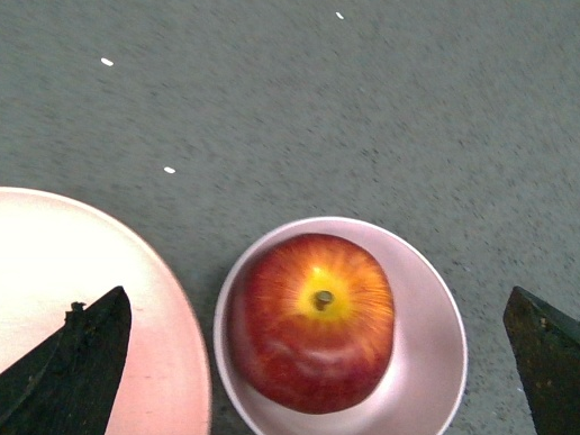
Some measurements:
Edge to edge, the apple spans 3 in.
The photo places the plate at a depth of 9 in.
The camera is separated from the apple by 7 in.
